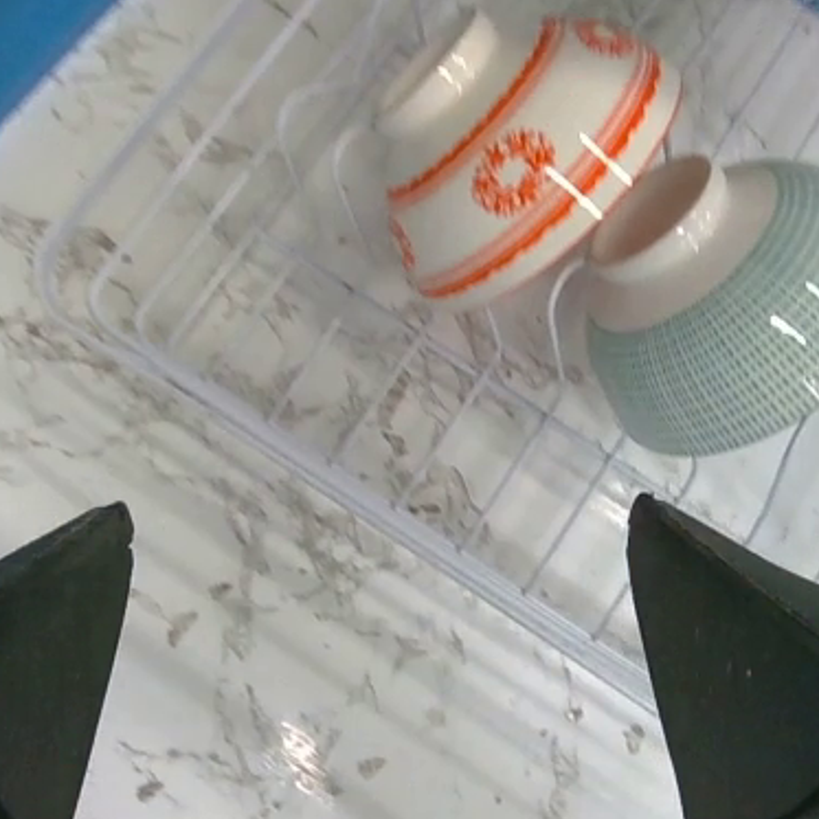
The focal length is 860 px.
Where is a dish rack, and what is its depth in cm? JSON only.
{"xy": [222, 260], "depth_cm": 36.9}
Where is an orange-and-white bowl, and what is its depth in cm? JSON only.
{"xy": [519, 137], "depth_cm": 24.9}
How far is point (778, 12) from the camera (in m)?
0.40
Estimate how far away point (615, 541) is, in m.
0.35
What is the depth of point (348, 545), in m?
0.35
